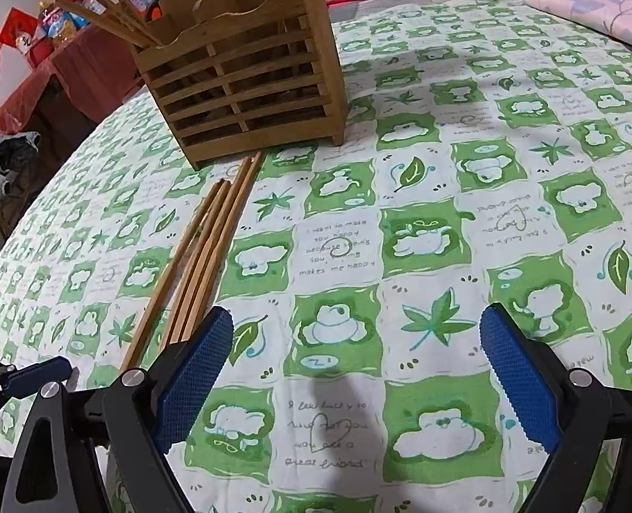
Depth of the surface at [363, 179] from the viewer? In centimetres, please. 19.9 centimetres.
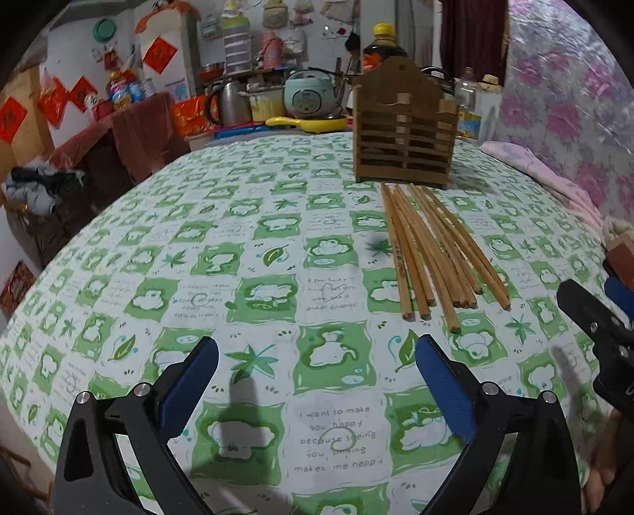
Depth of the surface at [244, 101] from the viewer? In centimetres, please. 84.3 centimetres.
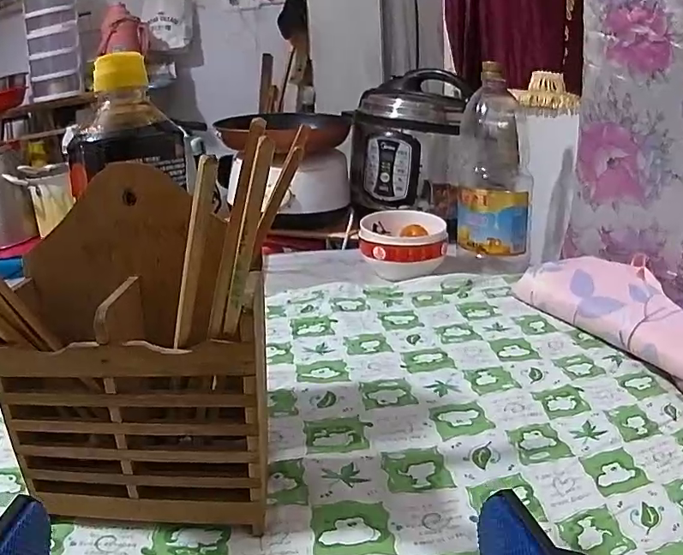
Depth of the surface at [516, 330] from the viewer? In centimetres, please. 52.2 centimetres.
